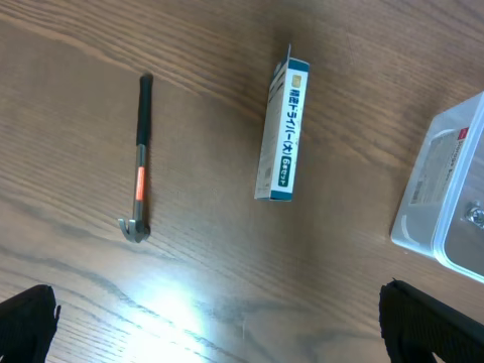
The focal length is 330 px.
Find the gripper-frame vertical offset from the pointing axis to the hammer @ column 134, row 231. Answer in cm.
11.4 centimetres down
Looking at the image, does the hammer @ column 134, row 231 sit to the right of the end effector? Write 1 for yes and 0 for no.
0
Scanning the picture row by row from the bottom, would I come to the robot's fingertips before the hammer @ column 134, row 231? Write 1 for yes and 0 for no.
1
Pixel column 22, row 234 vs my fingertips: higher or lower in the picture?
higher
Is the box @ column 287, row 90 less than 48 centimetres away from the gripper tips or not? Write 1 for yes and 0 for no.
1
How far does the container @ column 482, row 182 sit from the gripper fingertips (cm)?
42.7 centimetres
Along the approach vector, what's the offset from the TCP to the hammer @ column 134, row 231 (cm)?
19.8 centimetres
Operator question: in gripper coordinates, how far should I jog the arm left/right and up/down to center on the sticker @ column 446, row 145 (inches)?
9.3 inches to the right, 1.7 inches down
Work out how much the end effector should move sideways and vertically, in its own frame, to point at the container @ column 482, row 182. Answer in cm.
31.2 centimetres to the right, 9.7 centimetres down
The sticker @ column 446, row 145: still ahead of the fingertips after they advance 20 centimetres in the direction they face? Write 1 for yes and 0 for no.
1
